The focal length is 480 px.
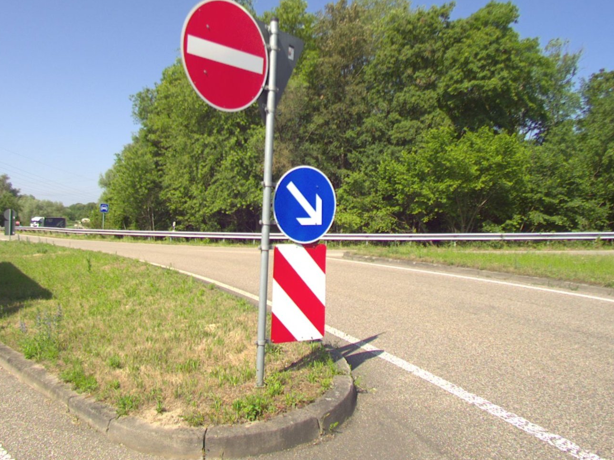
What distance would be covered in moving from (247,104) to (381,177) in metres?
29.1

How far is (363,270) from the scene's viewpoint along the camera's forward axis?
12984 millimetres

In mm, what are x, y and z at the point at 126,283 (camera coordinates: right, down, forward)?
(-3500, 1012, 8884)

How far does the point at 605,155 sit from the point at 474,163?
31.1ft

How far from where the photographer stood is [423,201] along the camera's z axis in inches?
1170

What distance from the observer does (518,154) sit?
27.9 m

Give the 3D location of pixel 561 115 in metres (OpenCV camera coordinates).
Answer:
(23.20, -10.36, 46.65)

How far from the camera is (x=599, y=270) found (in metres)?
11.3

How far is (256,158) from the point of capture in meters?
31.8

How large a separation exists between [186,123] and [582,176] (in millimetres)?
28220

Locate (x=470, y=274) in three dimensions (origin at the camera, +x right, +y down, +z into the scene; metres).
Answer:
(3.87, 1.03, 12.05)

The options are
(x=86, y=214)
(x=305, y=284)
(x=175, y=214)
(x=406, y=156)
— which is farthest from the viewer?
(x=86, y=214)

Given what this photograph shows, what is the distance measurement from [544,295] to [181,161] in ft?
92.5

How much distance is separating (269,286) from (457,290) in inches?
140

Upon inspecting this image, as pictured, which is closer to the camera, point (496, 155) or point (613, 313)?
point (613, 313)

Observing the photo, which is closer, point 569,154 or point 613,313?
point 613,313

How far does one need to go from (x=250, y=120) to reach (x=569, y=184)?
64.0ft

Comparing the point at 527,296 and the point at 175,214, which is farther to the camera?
the point at 175,214

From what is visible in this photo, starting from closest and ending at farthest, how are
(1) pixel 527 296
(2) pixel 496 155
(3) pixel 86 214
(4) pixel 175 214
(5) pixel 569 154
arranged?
1. (1) pixel 527 296
2. (2) pixel 496 155
3. (5) pixel 569 154
4. (4) pixel 175 214
5. (3) pixel 86 214

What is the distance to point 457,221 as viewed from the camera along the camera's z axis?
32.3 m

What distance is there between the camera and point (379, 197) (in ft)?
112

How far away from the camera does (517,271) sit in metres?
11.2

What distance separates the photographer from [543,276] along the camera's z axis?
1061cm
